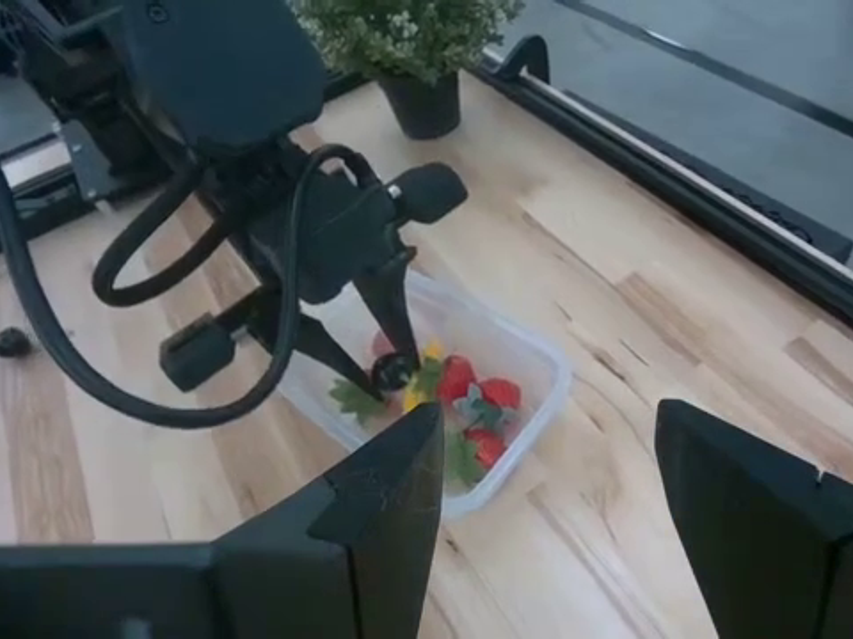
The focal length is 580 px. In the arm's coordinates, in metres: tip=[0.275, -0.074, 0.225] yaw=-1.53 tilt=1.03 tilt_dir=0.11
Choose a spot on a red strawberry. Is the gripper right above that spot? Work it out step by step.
Red strawberry: at (491, 446)
Spot straight below the gripper: below the picture
Offset right in the picture ≈ -0.039 m
Offset up in the picture ≈ 0.106 m
Picture right, in the arm's axes = (cos(yaw), sin(yaw)) = (cos(-1.53), sin(-1.53)) = (0.041, -0.999)
Picture up, in the arm's axes = (-sin(yaw), cos(yaw)) = (0.999, 0.041)
Move = offset right × picture right + offset up × picture up = -0.039 × (0.041, -0.999) + 0.106 × (0.999, 0.041) = (0.104, 0.043) m
New position = tip + move = (0.275, -0.074) + (0.104, 0.043) = (0.379, -0.031) m
Distance to move = √(0.104² + 0.043²) = 0.113 m
Lined up (within 0.02 m)? 0.113 ≥ 0.02, so no
